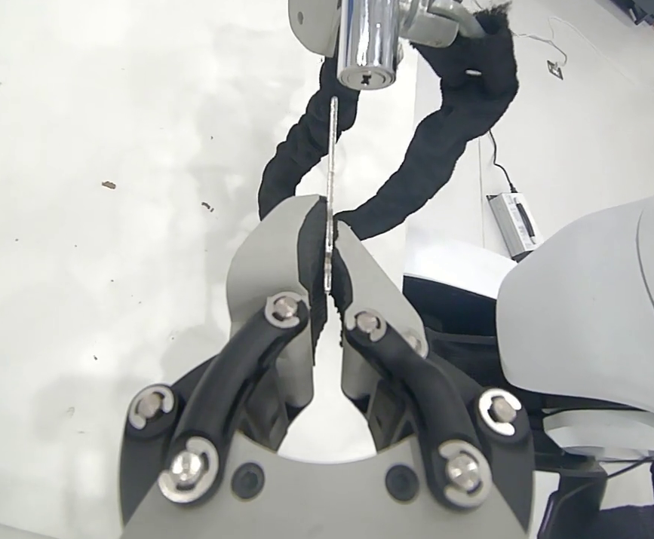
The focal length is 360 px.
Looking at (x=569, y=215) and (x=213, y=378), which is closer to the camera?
(x=213, y=378)

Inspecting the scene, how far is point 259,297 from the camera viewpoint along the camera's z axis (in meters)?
0.103

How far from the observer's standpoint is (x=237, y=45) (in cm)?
39.7

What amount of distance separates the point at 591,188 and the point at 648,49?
2.743m

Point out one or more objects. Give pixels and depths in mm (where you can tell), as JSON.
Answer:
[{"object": "key", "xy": [331, 156]}, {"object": "lock", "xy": [367, 21], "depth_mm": 105}]

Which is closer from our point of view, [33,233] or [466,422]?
[466,422]

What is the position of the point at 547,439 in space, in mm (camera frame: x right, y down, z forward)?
(286, 220, 479)

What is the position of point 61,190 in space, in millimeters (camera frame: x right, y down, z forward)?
(-214, -63, 278)

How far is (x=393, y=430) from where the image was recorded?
0.282 ft

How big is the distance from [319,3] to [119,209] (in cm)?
23.9

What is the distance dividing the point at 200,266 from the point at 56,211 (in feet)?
0.388

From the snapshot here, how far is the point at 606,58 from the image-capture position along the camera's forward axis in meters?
2.567

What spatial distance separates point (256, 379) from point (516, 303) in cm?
40.4

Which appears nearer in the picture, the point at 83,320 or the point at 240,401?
the point at 240,401

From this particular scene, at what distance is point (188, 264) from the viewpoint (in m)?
0.301

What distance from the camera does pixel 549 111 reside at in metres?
1.924

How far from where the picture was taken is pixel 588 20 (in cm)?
271.9

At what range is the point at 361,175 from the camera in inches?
16.02
